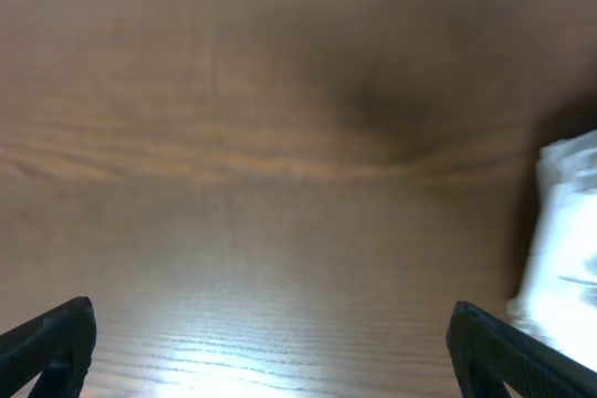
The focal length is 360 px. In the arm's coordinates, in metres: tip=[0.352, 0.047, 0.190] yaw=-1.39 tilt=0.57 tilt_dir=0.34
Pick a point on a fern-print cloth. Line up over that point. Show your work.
Fern-print cloth: at (567, 309)
Spot straight below the gripper: (297, 274)
Offset right in the image ≈ 0.177 m
Offset up in the image ≈ -0.017 m
Image right, in the arm's axes = (cos(yaw), sin(yaw)) = (cos(-1.39), sin(-1.39)) = (0.180, -0.984)
Image up, in the arm's axes = (-sin(yaw), cos(yaw)) = (0.984, 0.180)
Move = offset right × image right + offset up × image up = 0.177 × (0.180, -0.984) + (-0.017) × (0.984, 0.180) = (0.015, -0.177) m
Target = tip + move = (0.352, 0.047) + (0.015, -0.177) = (0.367, -0.130) m
Length of the move = √(0.015² + (-0.177)²) = 0.178 m
Lined up before the move (within 0.02 m)? 0.178 ≥ 0.02, so no
